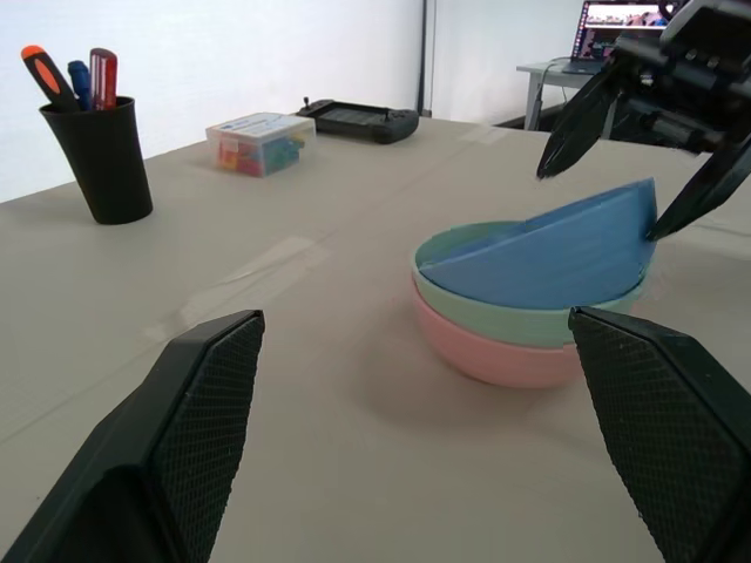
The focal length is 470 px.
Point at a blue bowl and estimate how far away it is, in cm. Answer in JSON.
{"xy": [582, 252], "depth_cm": 23.6}
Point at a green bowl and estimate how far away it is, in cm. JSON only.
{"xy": [525, 327], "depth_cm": 23.5}
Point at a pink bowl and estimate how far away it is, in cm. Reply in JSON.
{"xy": [494, 363], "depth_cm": 25.6}
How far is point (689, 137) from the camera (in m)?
0.243
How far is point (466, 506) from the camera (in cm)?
21.9
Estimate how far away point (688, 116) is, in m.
0.240
